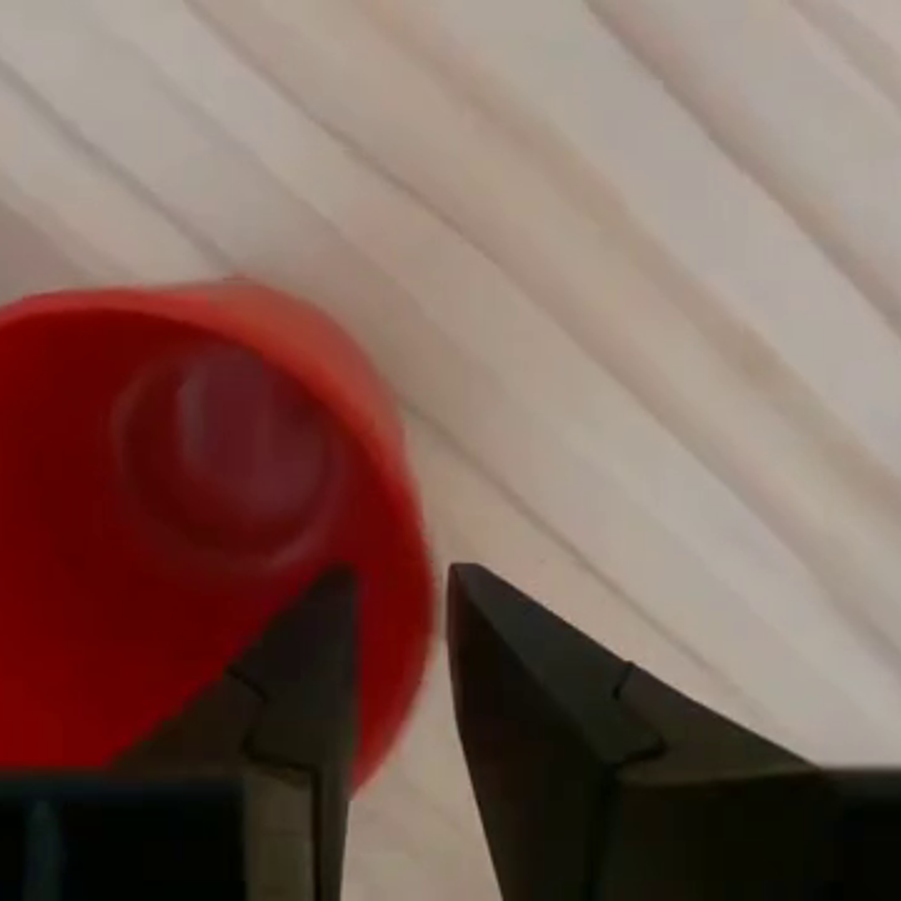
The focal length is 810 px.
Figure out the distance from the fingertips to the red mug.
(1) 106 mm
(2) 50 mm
(1) 106 mm
